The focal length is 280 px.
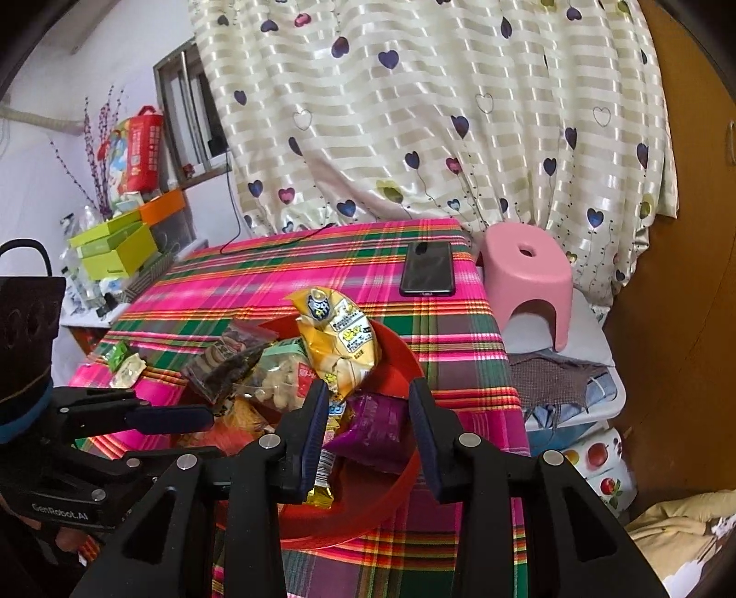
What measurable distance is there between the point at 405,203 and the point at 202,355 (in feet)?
1.853

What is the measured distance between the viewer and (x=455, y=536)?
0.142 metres

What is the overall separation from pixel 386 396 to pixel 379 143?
1.981 feet

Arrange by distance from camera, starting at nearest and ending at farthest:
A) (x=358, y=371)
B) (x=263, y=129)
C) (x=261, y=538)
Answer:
(x=261, y=538)
(x=358, y=371)
(x=263, y=129)

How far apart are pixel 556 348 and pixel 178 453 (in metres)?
0.668

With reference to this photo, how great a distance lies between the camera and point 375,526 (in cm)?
13.4

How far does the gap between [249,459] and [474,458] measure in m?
0.065

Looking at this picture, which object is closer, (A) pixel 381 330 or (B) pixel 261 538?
(B) pixel 261 538

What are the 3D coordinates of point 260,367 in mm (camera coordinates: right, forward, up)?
(-89, 221, -46)

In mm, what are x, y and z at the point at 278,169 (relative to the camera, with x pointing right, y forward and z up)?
(-242, 677, 394)

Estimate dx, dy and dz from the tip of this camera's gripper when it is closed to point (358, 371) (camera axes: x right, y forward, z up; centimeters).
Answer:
(-0.7, 5.9, -0.3)

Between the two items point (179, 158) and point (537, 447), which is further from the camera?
point (179, 158)

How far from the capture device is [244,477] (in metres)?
0.061

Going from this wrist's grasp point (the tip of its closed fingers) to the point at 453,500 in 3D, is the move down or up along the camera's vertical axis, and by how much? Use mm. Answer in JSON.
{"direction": "down", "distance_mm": 18}

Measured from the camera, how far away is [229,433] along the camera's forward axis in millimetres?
175

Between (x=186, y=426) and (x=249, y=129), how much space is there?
74.0 cm

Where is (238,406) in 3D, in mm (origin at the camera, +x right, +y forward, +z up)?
(-98, 190, -71)

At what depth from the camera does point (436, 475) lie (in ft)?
0.232

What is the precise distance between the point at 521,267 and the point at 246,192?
751 millimetres

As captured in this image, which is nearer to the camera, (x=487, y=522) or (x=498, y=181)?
(x=487, y=522)

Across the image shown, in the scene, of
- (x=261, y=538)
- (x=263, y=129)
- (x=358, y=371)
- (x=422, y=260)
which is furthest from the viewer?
(x=263, y=129)

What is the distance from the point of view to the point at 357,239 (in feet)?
1.884

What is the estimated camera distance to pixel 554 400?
46.0 centimetres

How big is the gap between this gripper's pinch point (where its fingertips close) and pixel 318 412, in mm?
37

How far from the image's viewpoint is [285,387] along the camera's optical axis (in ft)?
0.690

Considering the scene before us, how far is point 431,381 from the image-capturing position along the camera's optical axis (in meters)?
0.260

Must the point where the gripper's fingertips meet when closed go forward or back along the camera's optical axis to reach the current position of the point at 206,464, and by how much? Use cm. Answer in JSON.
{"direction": "back", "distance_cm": 6.1}
